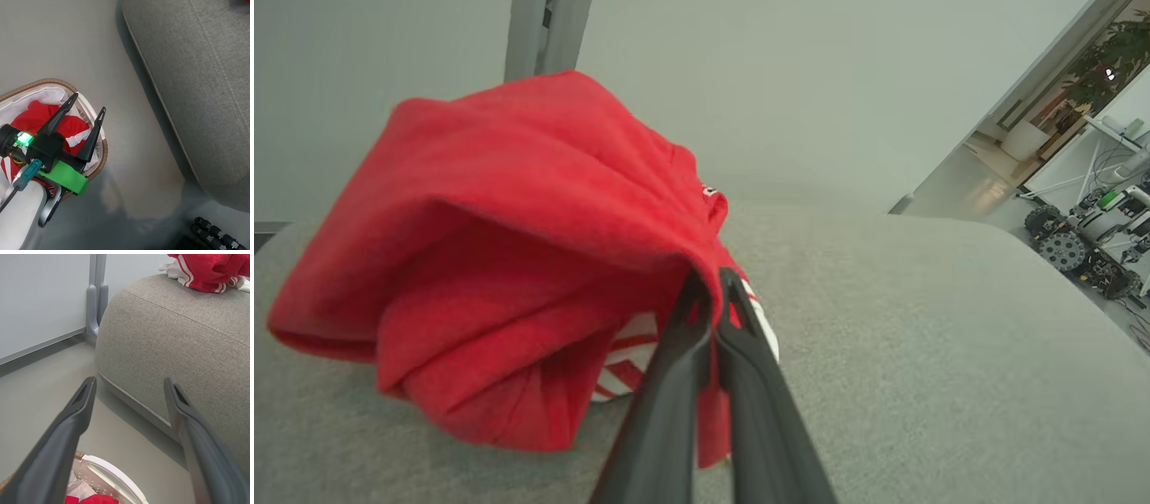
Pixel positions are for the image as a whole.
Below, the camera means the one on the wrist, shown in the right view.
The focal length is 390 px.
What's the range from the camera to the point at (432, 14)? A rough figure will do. 38 cm
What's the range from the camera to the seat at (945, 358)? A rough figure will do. 31 cm
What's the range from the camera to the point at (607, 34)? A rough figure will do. 46 cm
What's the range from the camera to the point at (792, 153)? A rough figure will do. 77 cm
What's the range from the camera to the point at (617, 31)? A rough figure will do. 46 cm
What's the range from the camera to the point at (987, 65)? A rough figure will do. 80 cm
